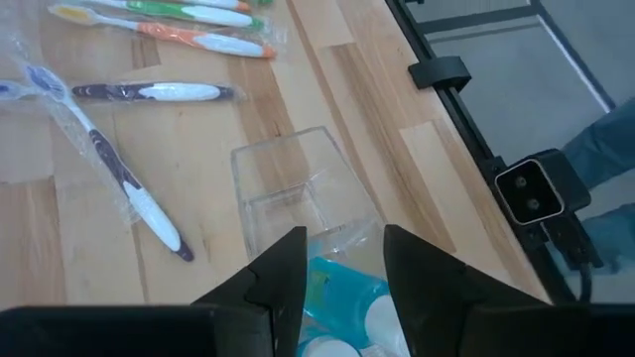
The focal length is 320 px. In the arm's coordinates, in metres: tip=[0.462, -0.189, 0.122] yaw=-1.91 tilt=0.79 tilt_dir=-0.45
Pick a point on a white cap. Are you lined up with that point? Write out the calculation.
White cap: at (384, 331)
Spot straight below the gripper: (322, 274)
Gap right in the picture ≈ 0.023 m
Gap up in the picture ≈ -0.029 m
Picture right, in the arm's axes = (cos(yaw), sin(yaw)) = (cos(-1.91), sin(-1.91)) = (-0.333, -0.943)
Picture up, in the arm's axes = (-sin(yaw), cos(yaw)) = (0.943, -0.333)
Move = gap right × picture right + gap up × picture up = 0.023 × (-0.333, -0.943) + (-0.029) × (0.943, -0.333) = (-0.035, -0.012) m
Target = tip + move = (0.462, -0.189) + (-0.035, -0.012) = (0.427, -0.201) m
Length of the move = √((-0.035)² + (-0.012)²) = 0.037 m
Lined up (within 0.02 m)? 0.037 ≥ 0.02, so no
